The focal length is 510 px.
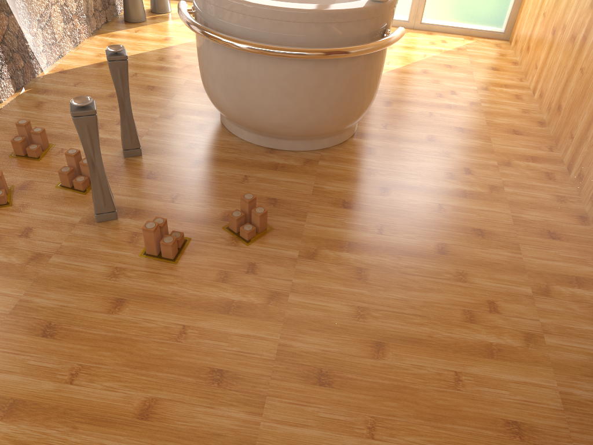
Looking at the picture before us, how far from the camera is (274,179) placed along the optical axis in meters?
2.22

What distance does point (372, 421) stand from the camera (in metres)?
1.39

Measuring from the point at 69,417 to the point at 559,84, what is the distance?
106 inches

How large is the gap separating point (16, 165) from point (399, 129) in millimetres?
1786

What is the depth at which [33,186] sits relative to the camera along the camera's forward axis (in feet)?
6.78

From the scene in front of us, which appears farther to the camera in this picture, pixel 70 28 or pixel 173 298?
pixel 70 28

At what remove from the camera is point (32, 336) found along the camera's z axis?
1.52 meters

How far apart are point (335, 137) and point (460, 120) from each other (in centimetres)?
78

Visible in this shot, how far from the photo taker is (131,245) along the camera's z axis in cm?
184

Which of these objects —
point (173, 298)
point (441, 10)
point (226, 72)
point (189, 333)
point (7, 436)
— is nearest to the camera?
point (7, 436)

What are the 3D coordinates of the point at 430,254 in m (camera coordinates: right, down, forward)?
(0.50, 0.12, 1.92)

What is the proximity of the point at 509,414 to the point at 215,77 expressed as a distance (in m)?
1.65

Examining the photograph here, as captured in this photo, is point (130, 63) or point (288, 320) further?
point (130, 63)

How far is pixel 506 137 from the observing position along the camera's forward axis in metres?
2.64

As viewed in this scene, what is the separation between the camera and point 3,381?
141 centimetres

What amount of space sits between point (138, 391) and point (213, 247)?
608 mm

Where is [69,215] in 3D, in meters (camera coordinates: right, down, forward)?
(-0.86, -0.03, 1.95)

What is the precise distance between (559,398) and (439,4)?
3068 mm

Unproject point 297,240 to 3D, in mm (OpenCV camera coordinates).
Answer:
(3, 68, 1927)

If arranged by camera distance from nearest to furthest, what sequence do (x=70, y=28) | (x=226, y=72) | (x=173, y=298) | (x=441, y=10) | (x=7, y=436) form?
(x=7, y=436) → (x=173, y=298) → (x=226, y=72) → (x=70, y=28) → (x=441, y=10)

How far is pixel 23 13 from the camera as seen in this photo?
8.45 feet

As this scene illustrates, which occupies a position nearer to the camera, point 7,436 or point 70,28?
point 7,436

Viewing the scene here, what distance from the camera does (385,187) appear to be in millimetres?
2230
